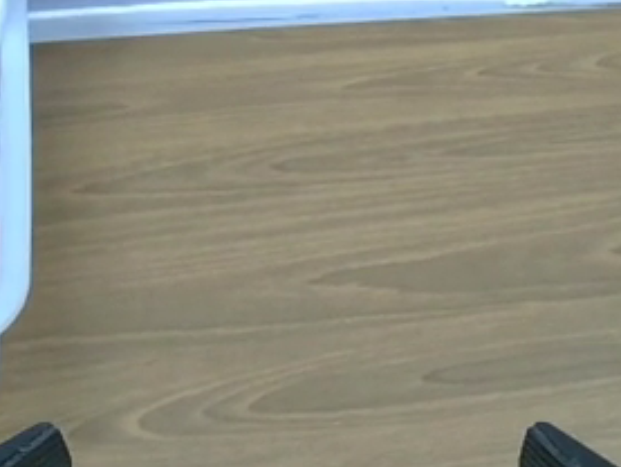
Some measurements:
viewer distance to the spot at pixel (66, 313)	48.4 centimetres
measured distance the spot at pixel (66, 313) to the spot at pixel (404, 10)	35.3 centimetres
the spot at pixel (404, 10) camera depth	68.0 centimetres
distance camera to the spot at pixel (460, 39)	66.3 centimetres
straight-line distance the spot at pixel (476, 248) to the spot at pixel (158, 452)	22.6 centimetres
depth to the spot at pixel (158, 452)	43.2 centimetres
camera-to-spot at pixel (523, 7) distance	69.3 centimetres
